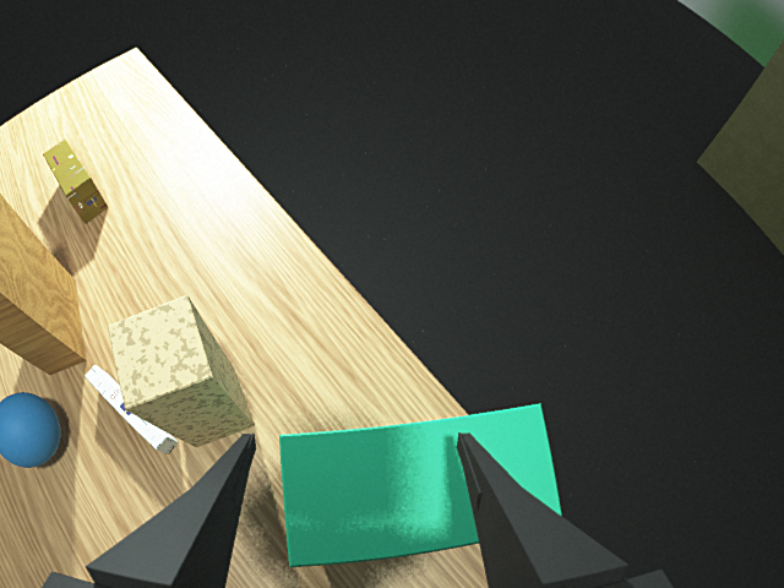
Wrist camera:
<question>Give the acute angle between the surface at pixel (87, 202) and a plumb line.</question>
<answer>about 0°</answer>
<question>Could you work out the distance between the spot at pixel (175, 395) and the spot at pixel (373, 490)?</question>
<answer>about 4.3 inches</answer>
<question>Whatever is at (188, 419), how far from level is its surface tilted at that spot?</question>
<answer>about 90°</answer>
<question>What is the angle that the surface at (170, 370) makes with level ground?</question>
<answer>about 0°</answer>
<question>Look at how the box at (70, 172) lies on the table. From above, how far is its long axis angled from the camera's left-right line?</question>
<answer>about 44°</answer>
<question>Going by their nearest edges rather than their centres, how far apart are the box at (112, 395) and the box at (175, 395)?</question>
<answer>about 0.5 inches</answer>
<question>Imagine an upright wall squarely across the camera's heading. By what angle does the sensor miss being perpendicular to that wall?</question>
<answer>about 28°</answer>
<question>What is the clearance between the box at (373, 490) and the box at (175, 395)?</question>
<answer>about 2.0 inches</answer>
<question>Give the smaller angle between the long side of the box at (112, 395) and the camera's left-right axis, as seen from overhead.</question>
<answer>about 33°</answer>
